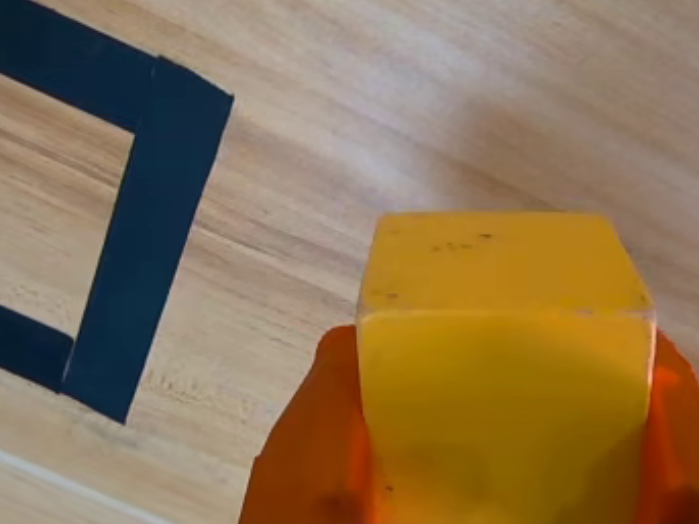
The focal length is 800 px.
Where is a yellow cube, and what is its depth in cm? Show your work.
Location: (506, 323)
Endpoints: (361, 377), (649, 377)
Size in pixels = 649 - 361 = 288 px
True size ~ 4.2 cm
Depth = focal length * true size / size in pixels = 800 * 4.2 / 288 = 11.7 cm
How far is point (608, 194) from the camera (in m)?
0.19
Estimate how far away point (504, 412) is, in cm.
11.9
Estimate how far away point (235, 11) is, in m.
0.18
